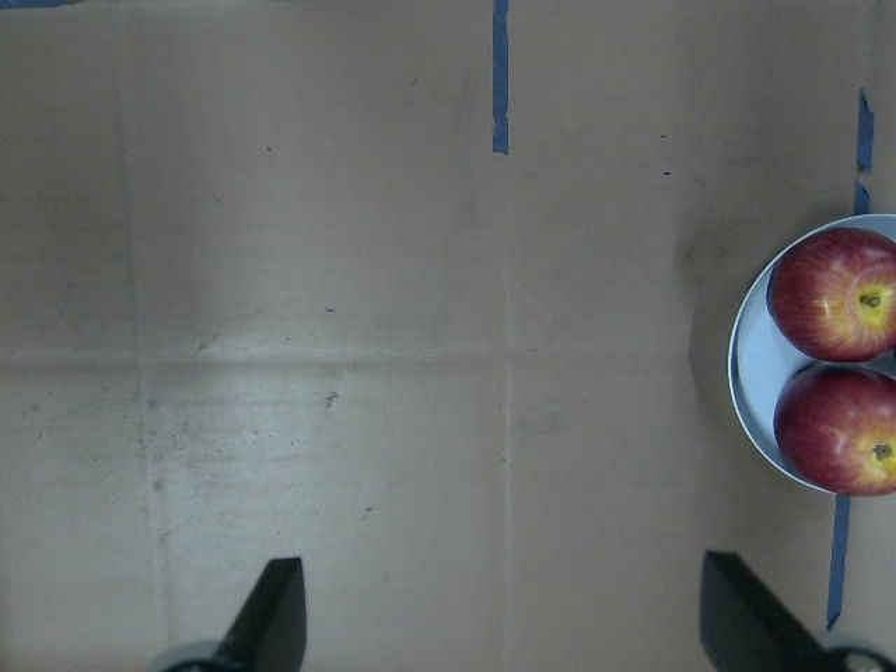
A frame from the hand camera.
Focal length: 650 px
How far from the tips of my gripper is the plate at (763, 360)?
33.3 centimetres
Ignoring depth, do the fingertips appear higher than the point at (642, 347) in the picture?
No
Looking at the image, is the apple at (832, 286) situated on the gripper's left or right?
Right
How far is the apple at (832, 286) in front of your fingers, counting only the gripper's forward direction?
21.0 centimetres
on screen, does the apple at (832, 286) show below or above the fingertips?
Above
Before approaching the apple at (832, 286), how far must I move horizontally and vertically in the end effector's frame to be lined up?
20.0 centimetres to the right; 6.3 centimetres up
